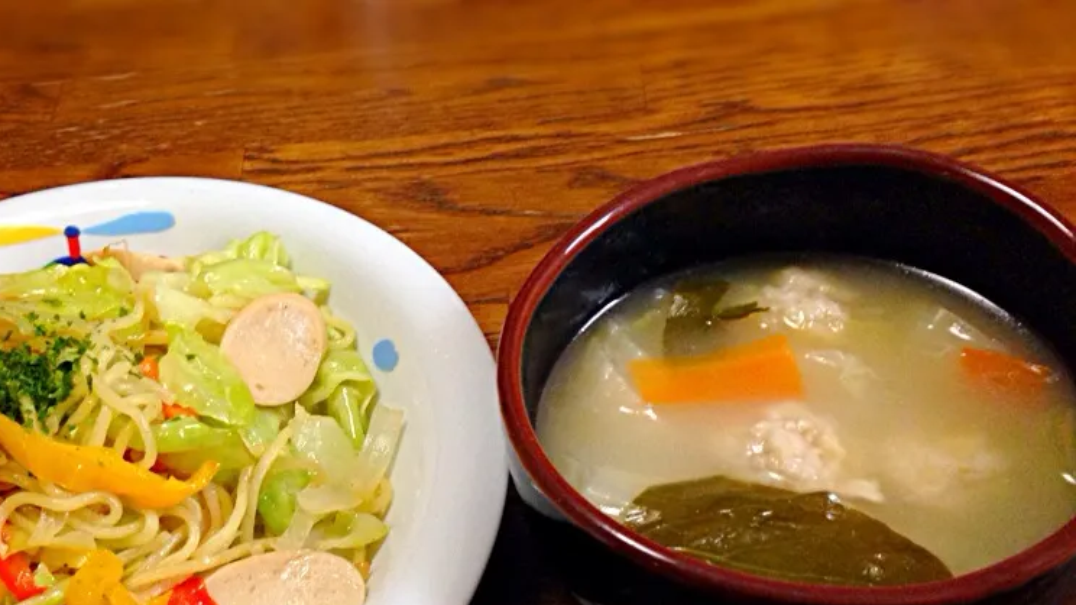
Q: The carrot slice at (720, 375) — depth, in m? Digits only.
A: 0.445
Q: does the green leafy vegetable in soup at (781, 533) sit closer to the lens than pixel (320, 524) does
Return a boolean.
A: true
Q: The sausage round slice at (287, 602) to the carrot slice at (720, 375), how far, in m? Digits only.
A: 0.129
Q: Compute the norm of the vector from the green leafy vegetable in soup at (781, 533) to pixel (284, 568). [m] Digits only.
A: 0.132
Q: how far is it pixel (301, 588) to pixel (320, 524)
[m] Digits only.
A: 0.026
Q: Please report the distance between the lens and the sausage round slice at (287, 602). [m] Digits only.
A: 0.444
Q: What depth would a depth sensor at the camera report for pixel (848, 453), in m? Digits only.
A: 0.423
